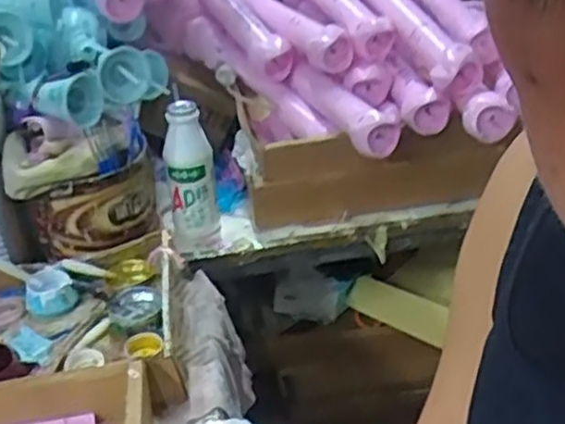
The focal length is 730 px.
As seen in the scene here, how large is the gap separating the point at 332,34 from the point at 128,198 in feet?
0.916

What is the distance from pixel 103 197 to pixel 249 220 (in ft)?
0.616

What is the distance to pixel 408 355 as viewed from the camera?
1012mm

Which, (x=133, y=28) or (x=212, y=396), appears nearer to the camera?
(x=212, y=396)

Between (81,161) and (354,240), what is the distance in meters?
0.302

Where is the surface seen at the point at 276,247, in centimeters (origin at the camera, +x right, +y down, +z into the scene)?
(-0.7, 3.9, 79.6)

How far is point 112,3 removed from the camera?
784 mm

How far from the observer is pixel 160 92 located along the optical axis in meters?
0.804

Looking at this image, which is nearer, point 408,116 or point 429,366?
point 408,116

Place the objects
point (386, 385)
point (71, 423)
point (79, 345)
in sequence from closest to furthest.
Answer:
point (71, 423)
point (79, 345)
point (386, 385)

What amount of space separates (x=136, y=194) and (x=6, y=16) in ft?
0.725

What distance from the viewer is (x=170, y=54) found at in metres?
0.958

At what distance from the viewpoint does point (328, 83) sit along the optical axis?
812 millimetres

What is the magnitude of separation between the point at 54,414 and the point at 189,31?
54.7cm

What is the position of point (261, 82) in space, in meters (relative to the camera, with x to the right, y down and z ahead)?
(-0.026, -0.156, 0.888)

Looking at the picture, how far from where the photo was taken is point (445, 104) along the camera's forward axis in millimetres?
749

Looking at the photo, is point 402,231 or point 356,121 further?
point 402,231

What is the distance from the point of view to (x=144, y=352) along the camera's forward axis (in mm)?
650

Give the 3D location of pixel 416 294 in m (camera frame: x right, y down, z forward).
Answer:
(0.187, 0.116, 1.022)

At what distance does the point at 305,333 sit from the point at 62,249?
16.23 inches

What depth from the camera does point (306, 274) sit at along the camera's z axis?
1.015 m

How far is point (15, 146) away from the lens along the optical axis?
700 mm

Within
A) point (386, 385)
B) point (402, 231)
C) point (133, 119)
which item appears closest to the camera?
point (133, 119)
